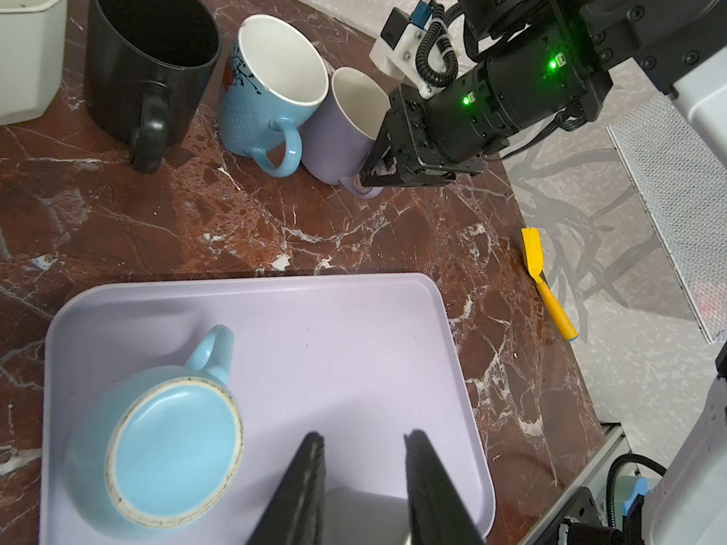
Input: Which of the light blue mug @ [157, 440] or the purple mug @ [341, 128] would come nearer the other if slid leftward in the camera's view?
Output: The purple mug
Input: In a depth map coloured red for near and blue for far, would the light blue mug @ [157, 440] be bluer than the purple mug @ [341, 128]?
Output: No
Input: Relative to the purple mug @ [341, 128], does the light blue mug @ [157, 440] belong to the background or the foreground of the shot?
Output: The foreground
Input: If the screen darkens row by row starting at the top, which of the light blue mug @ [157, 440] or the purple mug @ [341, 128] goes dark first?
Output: The purple mug
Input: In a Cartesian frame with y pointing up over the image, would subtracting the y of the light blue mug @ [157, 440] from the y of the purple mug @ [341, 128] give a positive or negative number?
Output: Positive
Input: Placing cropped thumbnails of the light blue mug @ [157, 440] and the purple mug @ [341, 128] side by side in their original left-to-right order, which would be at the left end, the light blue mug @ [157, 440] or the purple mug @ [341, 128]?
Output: The light blue mug
